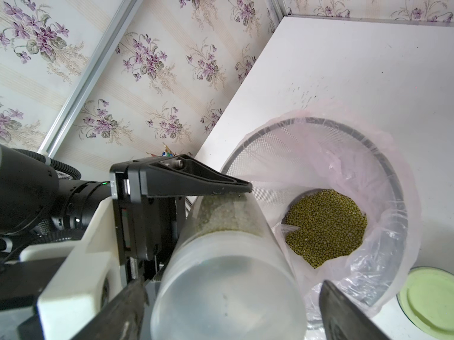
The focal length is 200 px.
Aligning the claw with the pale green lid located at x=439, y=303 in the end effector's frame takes 27.7 centimetres to the right and 17.0 centimetres down.
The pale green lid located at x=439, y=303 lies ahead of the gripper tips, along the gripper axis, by 10.8 centimetres.
